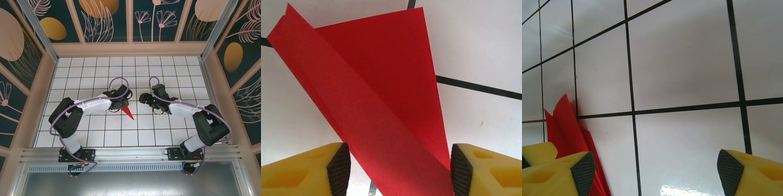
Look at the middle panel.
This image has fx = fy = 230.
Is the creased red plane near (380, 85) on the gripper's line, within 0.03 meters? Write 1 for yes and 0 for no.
1
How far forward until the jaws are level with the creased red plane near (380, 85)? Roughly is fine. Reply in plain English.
The approach-axis offset between the TCP and the creased red plane near (380, 85) is 0.04 meters.
